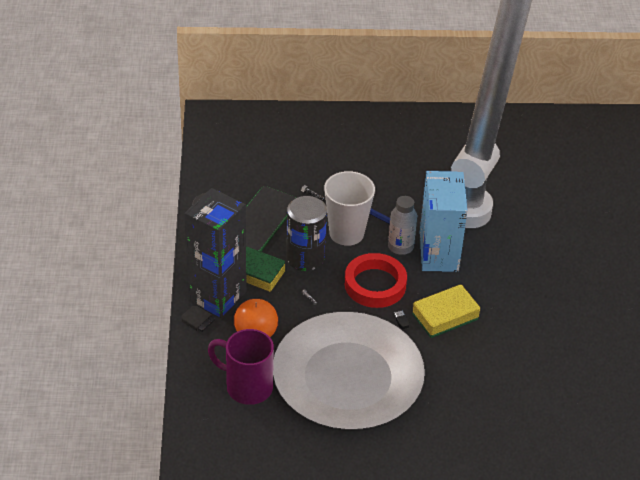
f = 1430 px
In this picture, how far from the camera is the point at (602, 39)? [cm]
About 269 centimetres.
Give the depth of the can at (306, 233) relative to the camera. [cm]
The can at (306, 233) sits about 238 centimetres away.
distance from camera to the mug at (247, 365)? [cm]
It's roughly 218 centimetres from the lens.
